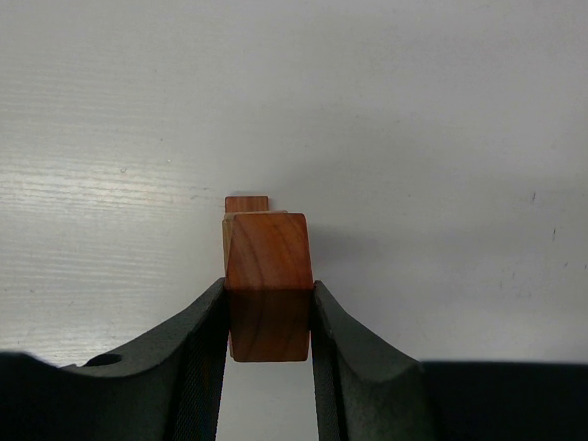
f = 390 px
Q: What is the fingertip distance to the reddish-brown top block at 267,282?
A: 0.9 centimeters
